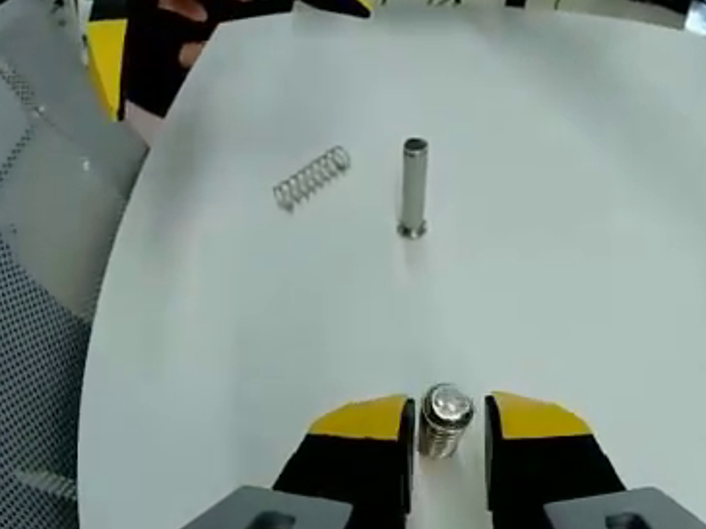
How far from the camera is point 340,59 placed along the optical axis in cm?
36.7

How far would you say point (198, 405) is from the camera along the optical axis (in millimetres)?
171

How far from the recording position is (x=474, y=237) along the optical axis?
8.59 inches

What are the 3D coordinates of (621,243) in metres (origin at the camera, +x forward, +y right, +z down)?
(0.206, 0.158, -0.010)

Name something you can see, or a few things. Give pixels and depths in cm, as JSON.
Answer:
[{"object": "spring-wrapped pin", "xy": [443, 419], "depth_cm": 12.1}]

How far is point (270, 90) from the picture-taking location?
336 mm

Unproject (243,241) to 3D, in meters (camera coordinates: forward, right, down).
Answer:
(0.229, -0.063, -0.012)

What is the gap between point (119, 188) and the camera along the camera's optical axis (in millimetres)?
268

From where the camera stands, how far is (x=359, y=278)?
20.8cm

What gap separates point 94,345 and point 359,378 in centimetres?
14.8

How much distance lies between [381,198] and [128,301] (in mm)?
161

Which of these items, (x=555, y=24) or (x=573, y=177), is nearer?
(x=573, y=177)

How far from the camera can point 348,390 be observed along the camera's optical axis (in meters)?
0.172

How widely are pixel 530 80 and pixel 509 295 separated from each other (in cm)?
24.8

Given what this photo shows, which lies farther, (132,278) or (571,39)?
(571,39)

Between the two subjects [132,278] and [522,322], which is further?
[132,278]

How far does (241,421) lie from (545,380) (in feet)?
0.441

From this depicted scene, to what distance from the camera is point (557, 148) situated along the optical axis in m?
0.264
